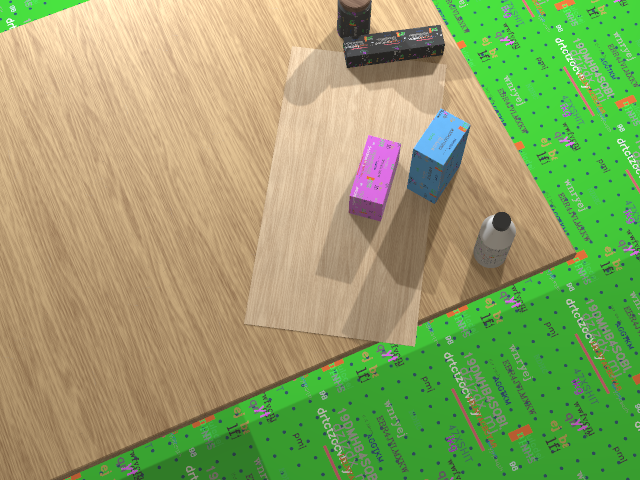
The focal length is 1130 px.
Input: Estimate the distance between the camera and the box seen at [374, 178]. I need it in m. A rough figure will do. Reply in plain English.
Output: 2.0 m from the camera.
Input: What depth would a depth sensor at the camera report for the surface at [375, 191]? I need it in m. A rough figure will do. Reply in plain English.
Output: About 2.0 m from the camera.
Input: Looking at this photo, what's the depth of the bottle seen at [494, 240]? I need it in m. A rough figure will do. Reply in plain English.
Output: It's about 1.9 m away.
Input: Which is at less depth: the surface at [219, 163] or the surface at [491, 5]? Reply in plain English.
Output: the surface at [219, 163]
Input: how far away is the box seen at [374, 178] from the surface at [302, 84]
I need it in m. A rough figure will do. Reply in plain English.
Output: About 0.3 m, straight-line.
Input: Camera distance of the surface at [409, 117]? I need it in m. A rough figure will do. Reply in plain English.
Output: Around 2.1 m.
